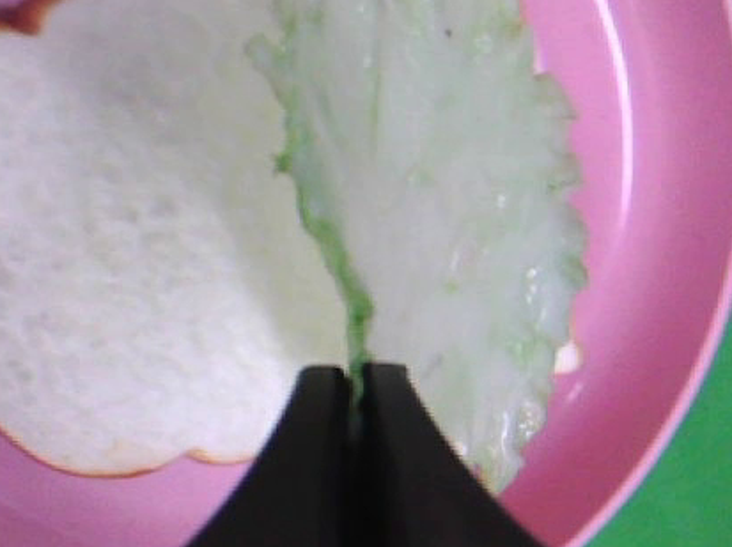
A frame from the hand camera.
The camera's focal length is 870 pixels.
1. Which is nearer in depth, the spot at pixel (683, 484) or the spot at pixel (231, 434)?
Of the spot at pixel (683, 484) and the spot at pixel (231, 434), the lower depth value goes to the spot at pixel (231, 434).
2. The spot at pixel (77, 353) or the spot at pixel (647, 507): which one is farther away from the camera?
Of the spot at pixel (77, 353) and the spot at pixel (647, 507), the camera is farther from the spot at pixel (647, 507).
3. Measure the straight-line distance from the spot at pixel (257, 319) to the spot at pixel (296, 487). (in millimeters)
A straight line from the spot at pixel (257, 319) to the spot at pixel (296, 487) would be 90 mm long.
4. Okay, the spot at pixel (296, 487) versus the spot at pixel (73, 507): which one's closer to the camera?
Checking the spot at pixel (296, 487) against the spot at pixel (73, 507), the one with less depth is the spot at pixel (296, 487).
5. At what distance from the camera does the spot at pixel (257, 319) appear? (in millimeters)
The distance between the lens and the spot at pixel (257, 319) is 175 mm.
